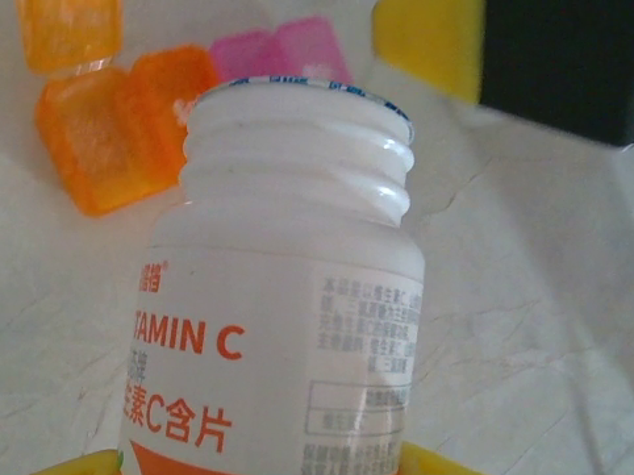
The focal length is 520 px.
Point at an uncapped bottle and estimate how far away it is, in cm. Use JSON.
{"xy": [283, 323], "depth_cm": 6.8}
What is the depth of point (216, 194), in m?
0.075
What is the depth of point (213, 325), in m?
0.069
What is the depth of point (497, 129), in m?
0.282
